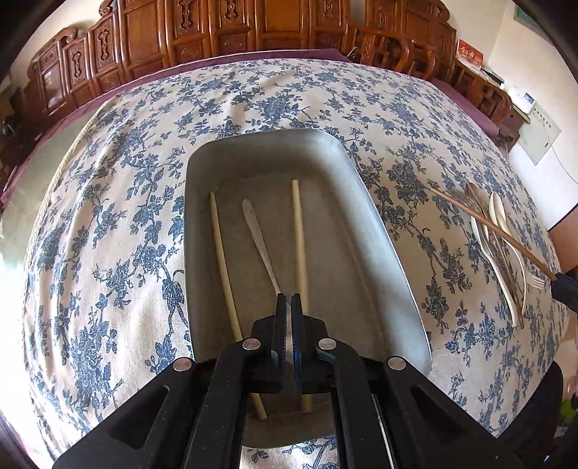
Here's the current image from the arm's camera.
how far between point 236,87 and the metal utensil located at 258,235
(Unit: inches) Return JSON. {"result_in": 12.3}
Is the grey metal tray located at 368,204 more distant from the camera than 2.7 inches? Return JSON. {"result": true}
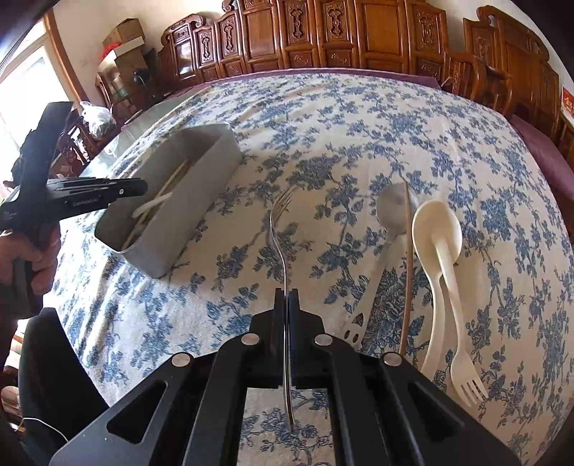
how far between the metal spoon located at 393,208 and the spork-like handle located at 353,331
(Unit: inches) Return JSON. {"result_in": 4.8}
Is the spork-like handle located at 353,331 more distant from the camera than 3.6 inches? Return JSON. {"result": true}
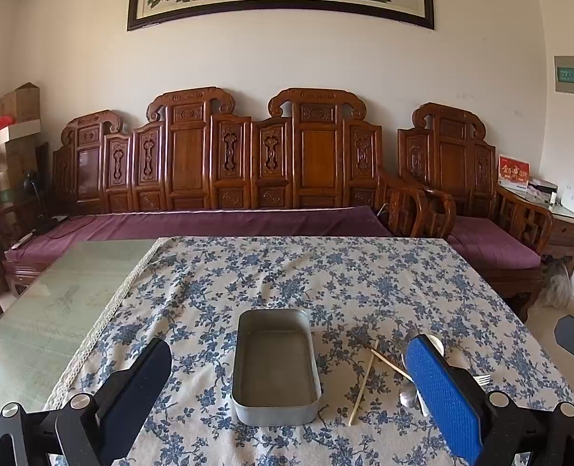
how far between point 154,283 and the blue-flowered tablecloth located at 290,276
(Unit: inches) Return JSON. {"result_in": 13.7}
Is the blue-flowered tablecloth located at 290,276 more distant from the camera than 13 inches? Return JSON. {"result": true}
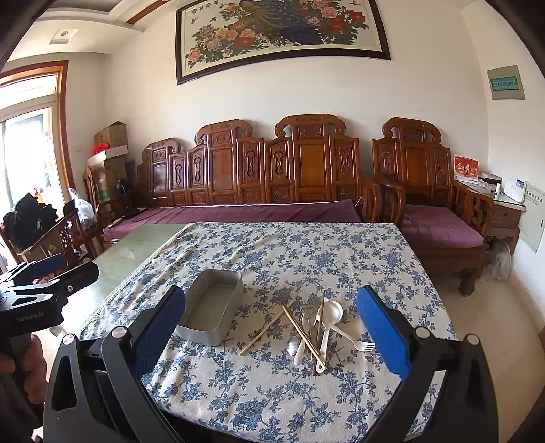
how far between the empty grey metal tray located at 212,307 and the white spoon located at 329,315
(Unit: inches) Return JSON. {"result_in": 11.4}
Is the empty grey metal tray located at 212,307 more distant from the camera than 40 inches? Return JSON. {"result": false}
